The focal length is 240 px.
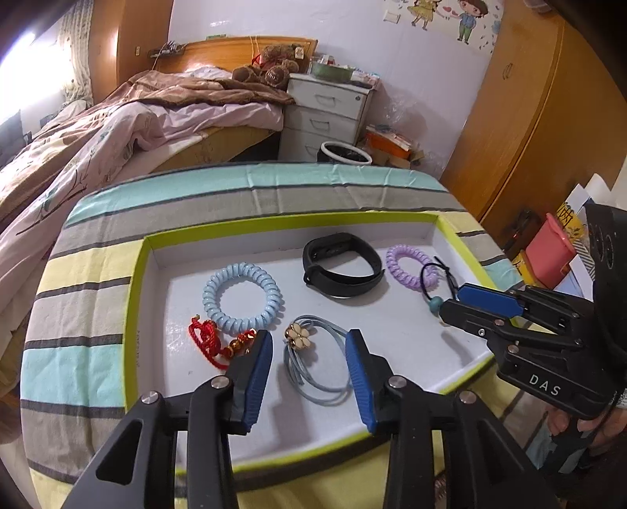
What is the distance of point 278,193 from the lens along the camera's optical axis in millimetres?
254

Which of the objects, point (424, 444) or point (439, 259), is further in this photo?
point (439, 259)

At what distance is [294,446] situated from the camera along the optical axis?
4.26 inches

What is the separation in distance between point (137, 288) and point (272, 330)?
0.309ft

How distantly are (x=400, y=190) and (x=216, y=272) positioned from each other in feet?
0.91

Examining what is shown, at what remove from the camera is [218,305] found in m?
0.16

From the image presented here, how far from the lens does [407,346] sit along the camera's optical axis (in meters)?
0.16

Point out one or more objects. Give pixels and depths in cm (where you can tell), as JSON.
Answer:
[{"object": "wooden wardrobe", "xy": [529, 109]}, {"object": "red cord bracelet", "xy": [208, 340]}, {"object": "cream flower", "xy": [300, 336], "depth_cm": 14.0}, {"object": "blue coil tie", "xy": [270, 293]}, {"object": "black-and-white bin", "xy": [345, 152]}, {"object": "striped cloth", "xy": [274, 188], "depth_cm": 25.9}]

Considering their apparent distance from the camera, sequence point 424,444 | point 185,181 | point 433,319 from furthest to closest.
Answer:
point 185,181, point 433,319, point 424,444

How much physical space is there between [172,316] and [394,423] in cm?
14.7

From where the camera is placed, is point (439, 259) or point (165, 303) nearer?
point (165, 303)

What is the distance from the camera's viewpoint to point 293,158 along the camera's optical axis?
1.22 m

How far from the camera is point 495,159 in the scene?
0.69 meters

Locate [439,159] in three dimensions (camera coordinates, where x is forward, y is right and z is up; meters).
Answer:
(1.340, 0.881, 0.783)

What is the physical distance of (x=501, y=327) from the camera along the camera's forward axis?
0.11 m

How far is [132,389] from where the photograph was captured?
86mm

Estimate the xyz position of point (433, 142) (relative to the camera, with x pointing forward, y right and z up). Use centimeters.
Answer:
(127.7, 81.5, 87.4)

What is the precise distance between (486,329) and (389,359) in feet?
0.23
